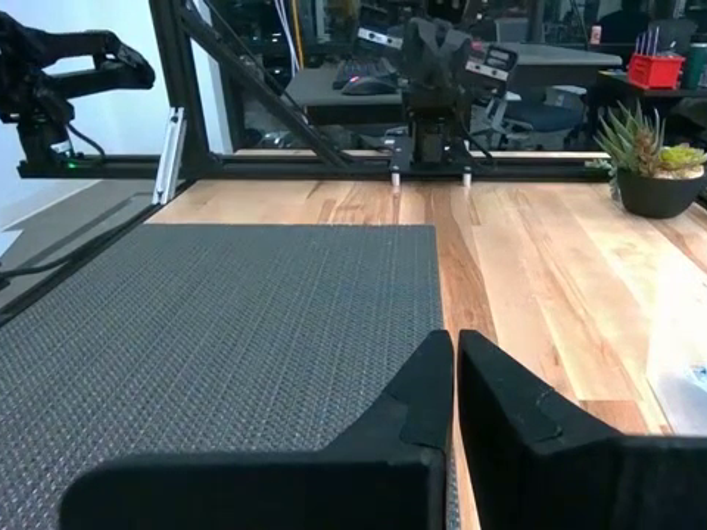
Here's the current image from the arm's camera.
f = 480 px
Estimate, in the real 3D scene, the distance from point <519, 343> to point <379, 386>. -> 11.6 centimeters.
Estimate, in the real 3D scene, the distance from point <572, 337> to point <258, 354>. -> 23.9 centimeters.
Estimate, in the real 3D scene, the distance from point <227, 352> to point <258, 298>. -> 7.8 centimeters.
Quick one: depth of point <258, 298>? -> 43.4 centimeters.
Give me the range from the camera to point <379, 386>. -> 32.3 centimeters.
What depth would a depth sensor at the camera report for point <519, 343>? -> 35.6 centimeters.
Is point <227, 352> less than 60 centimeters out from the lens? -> Yep.
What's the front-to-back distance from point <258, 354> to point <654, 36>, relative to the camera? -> 173.1 centimeters.
